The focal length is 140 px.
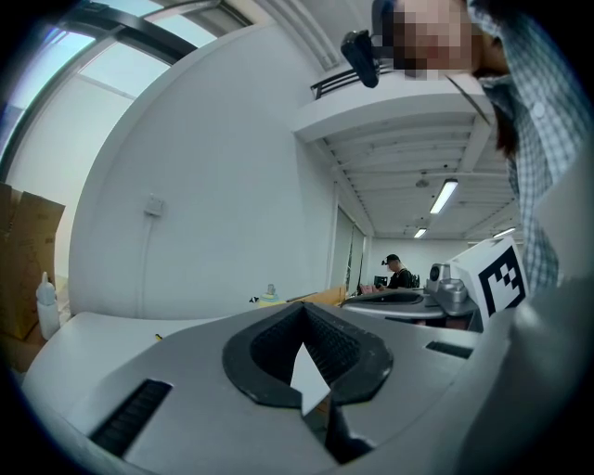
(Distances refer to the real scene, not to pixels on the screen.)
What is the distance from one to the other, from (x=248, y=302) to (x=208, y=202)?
2.392ft

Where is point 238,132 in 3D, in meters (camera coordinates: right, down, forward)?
(-0.428, -0.746, 0.825)

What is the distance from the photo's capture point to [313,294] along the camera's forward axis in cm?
165.2

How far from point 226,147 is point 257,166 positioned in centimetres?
26.8

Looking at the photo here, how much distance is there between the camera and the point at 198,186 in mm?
659

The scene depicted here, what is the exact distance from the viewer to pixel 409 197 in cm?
237.4

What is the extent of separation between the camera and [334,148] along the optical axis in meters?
1.745

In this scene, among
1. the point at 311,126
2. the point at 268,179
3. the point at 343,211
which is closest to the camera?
the point at 268,179

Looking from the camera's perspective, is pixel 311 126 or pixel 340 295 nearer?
pixel 311 126

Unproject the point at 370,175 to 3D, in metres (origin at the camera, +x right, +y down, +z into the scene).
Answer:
(1.226, -1.032, 2.136)

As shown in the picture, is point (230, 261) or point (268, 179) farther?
point (268, 179)

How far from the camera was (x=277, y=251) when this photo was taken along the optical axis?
1182 mm

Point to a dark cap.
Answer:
(393, 258)

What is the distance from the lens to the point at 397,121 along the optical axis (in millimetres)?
1101

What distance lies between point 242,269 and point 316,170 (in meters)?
1.461

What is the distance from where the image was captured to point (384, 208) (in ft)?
10.147

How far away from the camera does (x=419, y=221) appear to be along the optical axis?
126.67 inches

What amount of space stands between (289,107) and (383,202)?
2684mm
